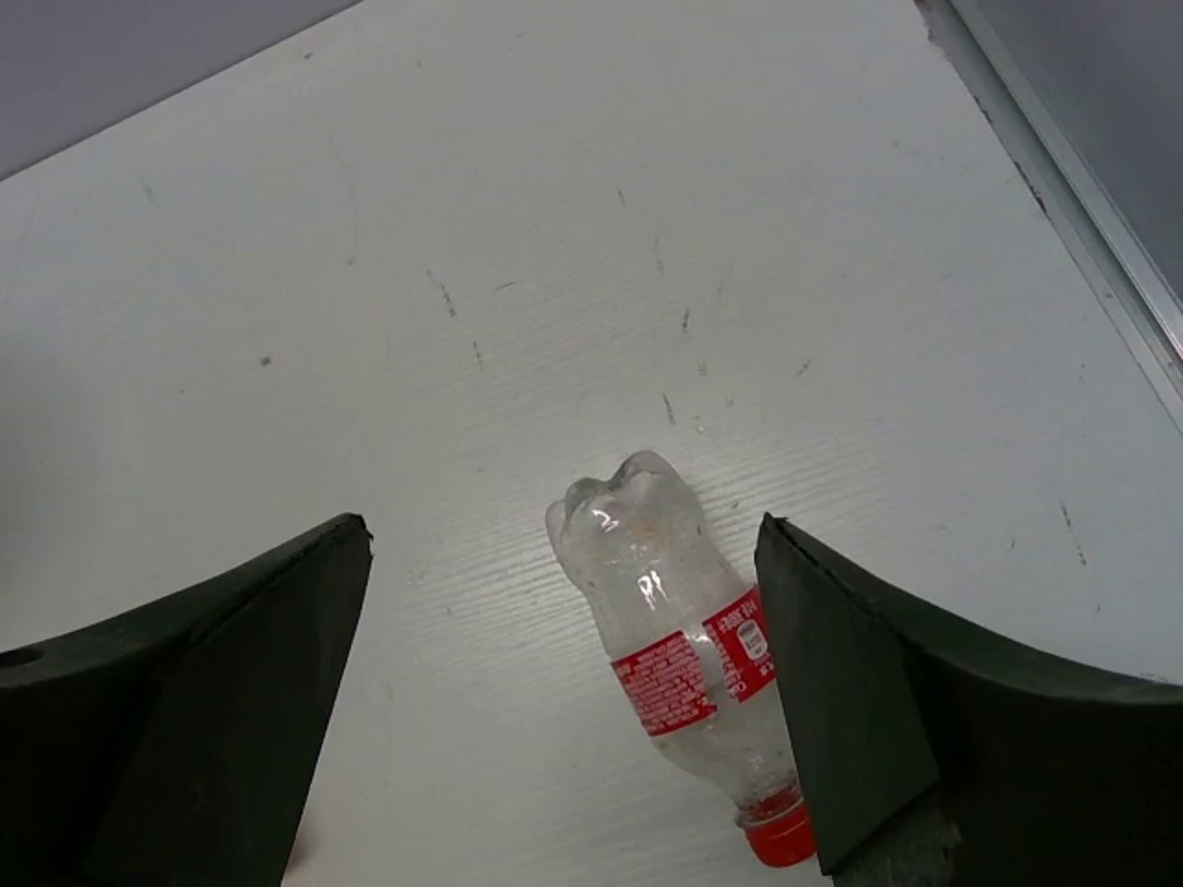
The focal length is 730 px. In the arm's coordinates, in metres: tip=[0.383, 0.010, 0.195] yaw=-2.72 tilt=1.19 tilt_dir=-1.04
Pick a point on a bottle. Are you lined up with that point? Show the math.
Bottle: pixel (679, 619)
Going straight down, the gripper lands at: (663, 596)
Gap right in the picture ≈ 0.006 m
Gap up in the picture ≈ -0.008 m
Picture right, in the arm's axes = (cos(yaw), sin(yaw)) = (cos(-2.72), sin(-2.72)) = (-0.912, -0.409)
Picture up, in the arm's axes = (-sin(yaw), cos(yaw)) = (0.409, -0.912)
Move = gap right × picture right + gap up × picture up = 0.006 × (-0.912, -0.409) + (-0.008) × (0.409, -0.912) = (-0.009, 0.005) m
Target = tip + move = (0.383, 0.010) + (-0.009, 0.005) = (0.374, 0.015) m
Length of the move = √((-0.009)² + 0.005²) = 0.010 m
Lined up (within 0.02 m)? 0.010 < 0.02, so yes
